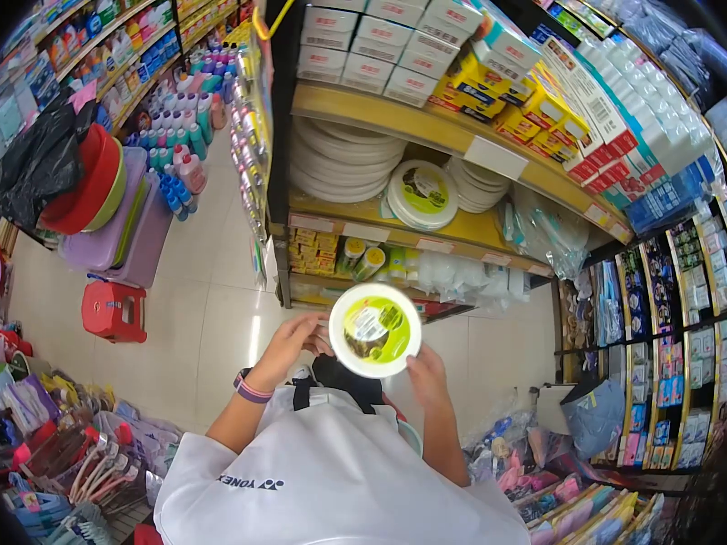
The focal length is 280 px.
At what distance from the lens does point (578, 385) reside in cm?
117.6

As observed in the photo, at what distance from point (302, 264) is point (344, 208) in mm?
364

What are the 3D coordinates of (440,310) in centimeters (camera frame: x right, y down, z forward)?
(38.1, 18.8, 133.4)

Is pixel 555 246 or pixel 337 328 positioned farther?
pixel 555 246

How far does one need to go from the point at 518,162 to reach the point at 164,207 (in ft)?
5.491

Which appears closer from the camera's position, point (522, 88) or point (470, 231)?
point (522, 88)

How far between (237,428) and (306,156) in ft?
1.464

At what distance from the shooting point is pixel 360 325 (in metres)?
0.430

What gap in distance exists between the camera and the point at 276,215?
0.510m

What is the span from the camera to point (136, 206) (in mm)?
972

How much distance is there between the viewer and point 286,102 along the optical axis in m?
0.253

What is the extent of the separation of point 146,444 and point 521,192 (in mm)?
1716

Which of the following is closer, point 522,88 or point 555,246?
point 522,88

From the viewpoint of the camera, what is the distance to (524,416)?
1539 mm

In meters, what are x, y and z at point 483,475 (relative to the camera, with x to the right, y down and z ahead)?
(0.677, 1.143, 1.158)

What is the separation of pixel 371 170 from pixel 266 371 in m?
0.361

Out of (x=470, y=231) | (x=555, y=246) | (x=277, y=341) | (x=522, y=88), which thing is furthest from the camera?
(x=470, y=231)

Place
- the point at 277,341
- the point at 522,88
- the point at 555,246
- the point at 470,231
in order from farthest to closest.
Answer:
the point at 470,231, the point at 555,246, the point at 277,341, the point at 522,88

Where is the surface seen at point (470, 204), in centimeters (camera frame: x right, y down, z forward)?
(24.9, -15.7, 60.1)

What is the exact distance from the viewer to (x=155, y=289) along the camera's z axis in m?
1.287

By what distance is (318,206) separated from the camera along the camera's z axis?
0.522 meters

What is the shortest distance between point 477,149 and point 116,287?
1577 mm

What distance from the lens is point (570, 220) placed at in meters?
0.514
